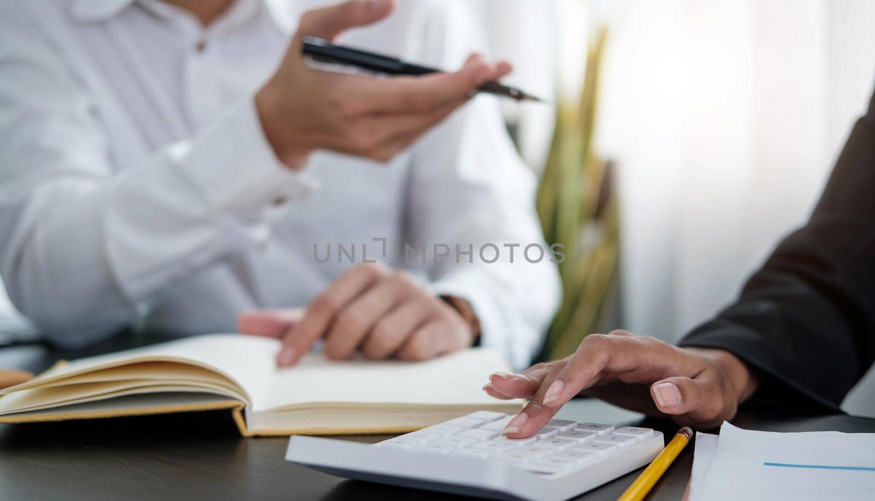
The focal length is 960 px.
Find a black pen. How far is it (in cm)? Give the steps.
Location: (389, 65)
Edge pixels: (304, 46), (540, 100)
Size in the image = √((540 - 304)² + (100 - 46)²) = 242 px
Real size ≈ 13.0 cm
Depth = focal length · real size / size in the image = 960 · 13.0 / 242 = 51.6 cm
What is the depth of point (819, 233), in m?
0.477
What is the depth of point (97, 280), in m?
0.693
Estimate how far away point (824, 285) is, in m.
0.462
